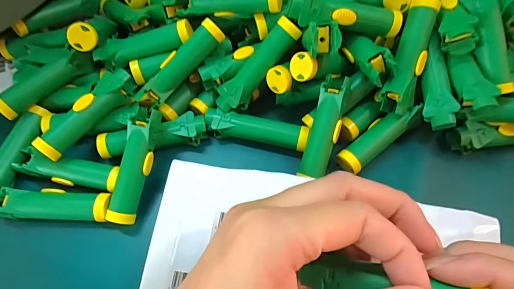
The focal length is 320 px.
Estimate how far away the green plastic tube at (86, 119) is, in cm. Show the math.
Endpoints: (39, 151), (130, 75)
Real size ≈ 8.8 cm
Apparent size = sqrt((130 - 39)^2 + (151 - 75)^2) = 119 px
Depth = focal length * real size / apparent size = 320 * 8.8 / 119 = 23.7 cm
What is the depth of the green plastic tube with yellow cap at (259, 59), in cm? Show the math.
Endpoints: (295, 25), (220, 110)
Real size ≈ 8.6 cm
Apparent size = sqrt((295 - 220)^2 + (110 - 25)^2) = 113 px
Depth = focal length * real size / apparent size = 320 * 8.6 / 113 = 24.4 cm
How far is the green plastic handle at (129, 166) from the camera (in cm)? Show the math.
Endpoints: (153, 108), (125, 224)
Real size ≈ 8.4 cm
Apparent size = sqrt((153 - 125)^2 + (224 - 108)^2) = 119 px
Depth = focal length * real size / apparent size = 320 * 8.4 / 119 = 22.6 cm
